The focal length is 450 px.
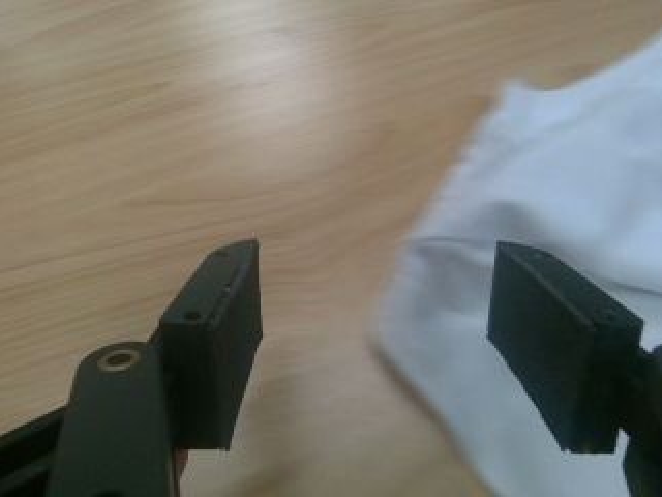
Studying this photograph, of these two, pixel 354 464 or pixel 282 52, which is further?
pixel 282 52

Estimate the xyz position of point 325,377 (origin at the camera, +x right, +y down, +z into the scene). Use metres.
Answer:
(-0.001, 0.034, 0.119)

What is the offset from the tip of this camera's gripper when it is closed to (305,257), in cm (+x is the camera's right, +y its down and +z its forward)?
(-1.9, -0.5, 2.5)

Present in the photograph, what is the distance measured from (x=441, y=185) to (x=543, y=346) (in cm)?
8.5

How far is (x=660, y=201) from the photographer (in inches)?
5.76

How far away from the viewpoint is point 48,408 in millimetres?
116

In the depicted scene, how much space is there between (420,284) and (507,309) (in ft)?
0.15

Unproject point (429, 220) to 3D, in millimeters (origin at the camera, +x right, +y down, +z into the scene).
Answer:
(32, -9, 144)

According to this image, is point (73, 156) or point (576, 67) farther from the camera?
point (576, 67)

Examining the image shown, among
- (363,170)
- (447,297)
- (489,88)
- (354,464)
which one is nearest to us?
(354,464)

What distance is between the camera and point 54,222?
148 mm

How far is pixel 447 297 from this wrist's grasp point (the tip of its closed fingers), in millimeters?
29

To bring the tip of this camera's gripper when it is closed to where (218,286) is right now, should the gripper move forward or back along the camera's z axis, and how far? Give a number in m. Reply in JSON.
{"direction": "back", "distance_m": 0.037}

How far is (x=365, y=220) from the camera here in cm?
14.5

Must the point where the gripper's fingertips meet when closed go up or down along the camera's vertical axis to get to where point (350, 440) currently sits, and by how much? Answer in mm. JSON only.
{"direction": "down", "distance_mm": 40}

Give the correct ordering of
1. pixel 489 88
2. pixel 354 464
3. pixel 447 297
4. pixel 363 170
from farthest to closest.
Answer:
pixel 489 88, pixel 363 170, pixel 447 297, pixel 354 464

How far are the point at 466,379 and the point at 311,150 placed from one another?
0.09 m

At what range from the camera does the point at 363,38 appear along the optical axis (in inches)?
7.78

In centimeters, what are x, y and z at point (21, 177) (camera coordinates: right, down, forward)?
(-10.9, -2.5, 15.9)

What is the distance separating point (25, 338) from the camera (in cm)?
12.6

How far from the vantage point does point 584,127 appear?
0.17 metres

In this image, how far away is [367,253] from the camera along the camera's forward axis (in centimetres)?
13.8

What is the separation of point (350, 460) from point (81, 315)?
86 mm

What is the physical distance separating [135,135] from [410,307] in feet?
0.39

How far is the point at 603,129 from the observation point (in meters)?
0.16

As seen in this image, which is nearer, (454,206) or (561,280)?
(561,280)

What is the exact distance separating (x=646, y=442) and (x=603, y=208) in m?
0.11
